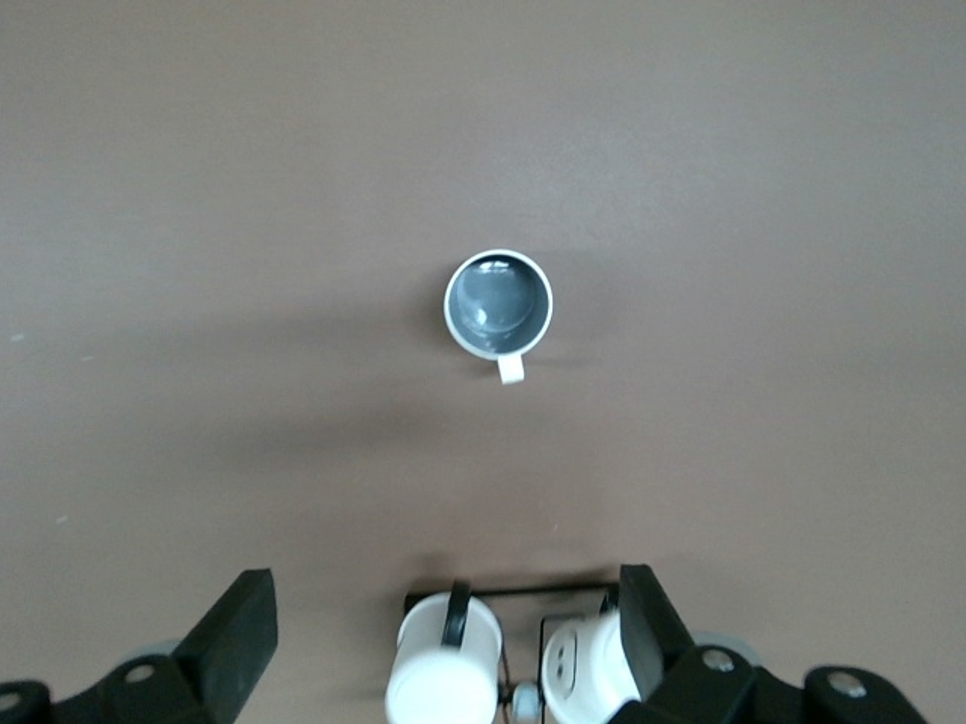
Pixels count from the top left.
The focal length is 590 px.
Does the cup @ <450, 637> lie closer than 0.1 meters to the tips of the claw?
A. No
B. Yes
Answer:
A. No
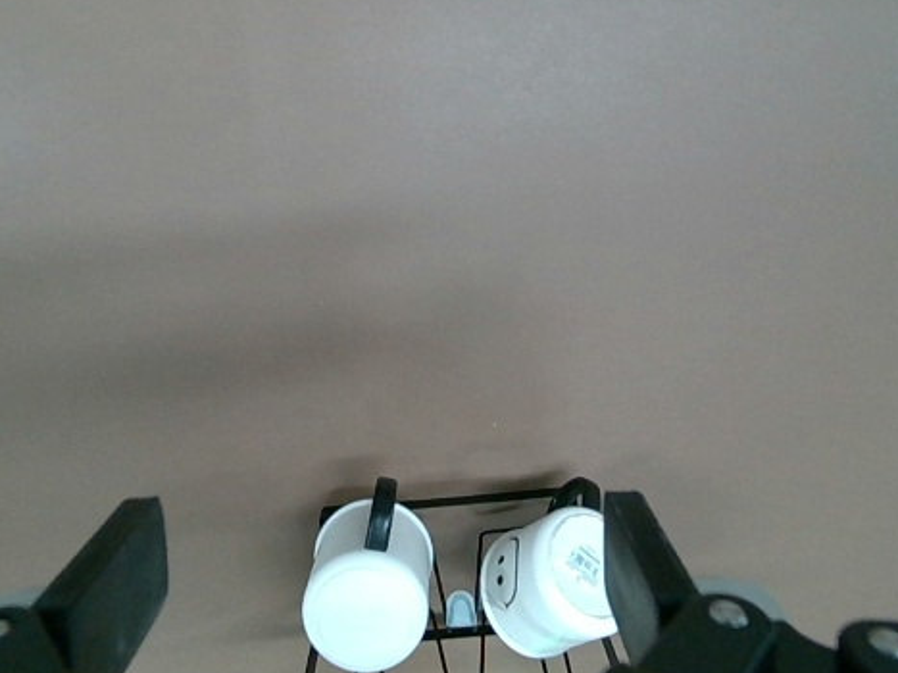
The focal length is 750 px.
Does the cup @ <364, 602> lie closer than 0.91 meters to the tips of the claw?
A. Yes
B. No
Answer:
A. Yes
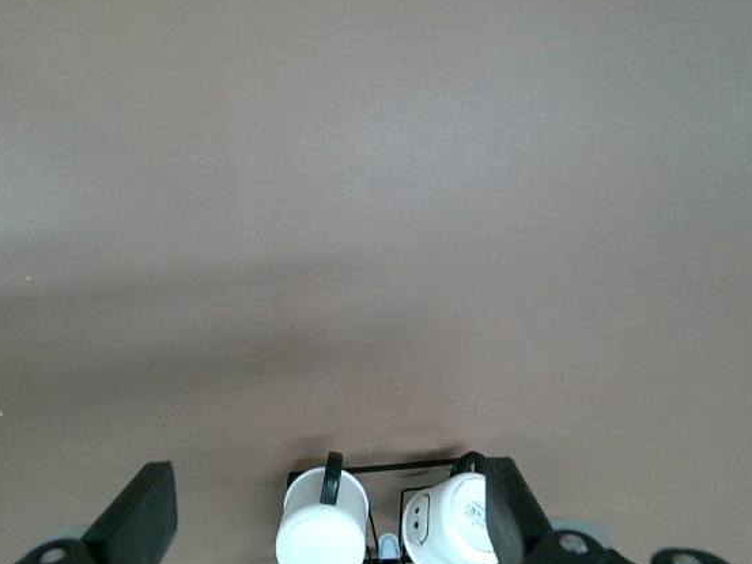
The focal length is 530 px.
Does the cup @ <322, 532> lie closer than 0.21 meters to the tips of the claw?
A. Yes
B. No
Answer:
B. No
